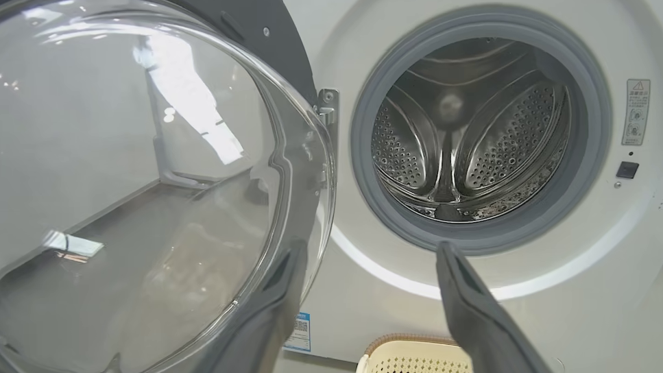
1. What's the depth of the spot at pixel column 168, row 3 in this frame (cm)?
23
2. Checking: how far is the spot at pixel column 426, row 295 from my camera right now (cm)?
52
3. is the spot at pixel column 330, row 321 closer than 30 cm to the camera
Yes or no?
No
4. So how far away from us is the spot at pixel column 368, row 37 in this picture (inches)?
16
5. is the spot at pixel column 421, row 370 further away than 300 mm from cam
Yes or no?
Yes
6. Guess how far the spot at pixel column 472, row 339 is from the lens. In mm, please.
74
